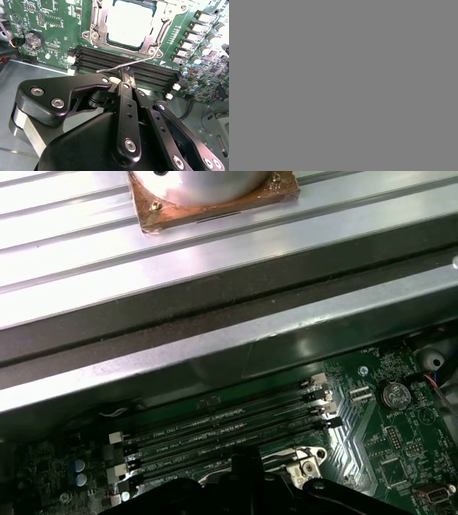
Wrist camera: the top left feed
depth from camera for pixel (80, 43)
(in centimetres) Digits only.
18.0
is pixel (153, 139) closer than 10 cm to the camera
yes
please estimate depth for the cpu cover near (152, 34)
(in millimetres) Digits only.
153
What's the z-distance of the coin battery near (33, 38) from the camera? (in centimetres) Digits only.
17.9
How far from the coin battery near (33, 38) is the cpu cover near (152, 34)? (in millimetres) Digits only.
147
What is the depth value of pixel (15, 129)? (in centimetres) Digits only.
7.9
